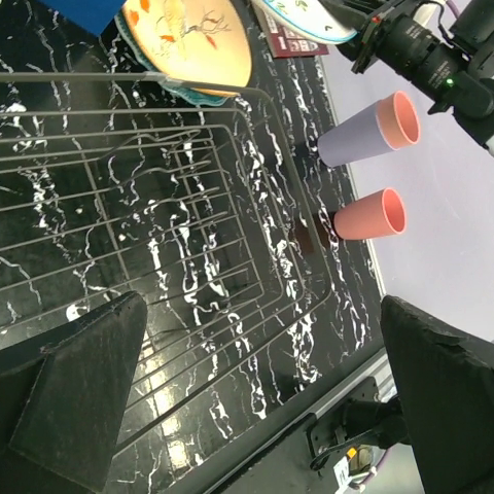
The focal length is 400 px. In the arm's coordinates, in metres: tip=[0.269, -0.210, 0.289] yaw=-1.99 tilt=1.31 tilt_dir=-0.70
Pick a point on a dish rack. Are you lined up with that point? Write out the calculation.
Dish rack: at (98, 200)
Spot straight below the gripper: (25, 345)
Gap right in the image ≈ 0.037 m
Gap up in the image ≈ 0.142 m
Image right, in the arm's axes = (cos(yaw), sin(yaw)) = (cos(-1.99), sin(-1.99)) = (-0.407, -0.913)
Image up, in the arm's axes = (-sin(yaw), cos(yaw)) = (0.913, -0.407)
Move = gap right * image right + gap up * image up = 0.037 * (-0.407, -0.913) + 0.142 * (0.913, -0.407) = (0.115, -0.092) m
Goal = tip + move = (0.269, -0.210) + (0.115, -0.092) = (0.384, -0.302) m
Distance to move = sqrt(0.115^2 + (-0.092)^2) = 0.147 m
Lined up (within 0.02 m)? 0.147 >= 0.02, so no
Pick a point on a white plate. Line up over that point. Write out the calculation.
White plate: at (306, 18)
Spot straight below the gripper: (25, 345)
Gap right in the image ≈ 0.166 m
Gap up in the image ≈ 0.361 m
Image right, in the arm's axes = (cos(yaw), sin(yaw)) = (cos(-1.99), sin(-1.99)) = (-0.407, -0.913)
Image up, in the arm's axes = (-sin(yaw), cos(yaw)) = (0.913, -0.407)
Move = gap right * image right + gap up * image up = 0.166 * (-0.407, -0.913) + 0.361 * (0.913, -0.407) = (0.262, -0.298) m
Goal = tip + move = (0.269, -0.210) + (0.262, -0.298) = (0.531, -0.508) m
Distance to move = sqrt(0.262^2 + (-0.298)^2) = 0.397 m
Already lined up (within 0.02 m)? 0.397 >= 0.02, so no
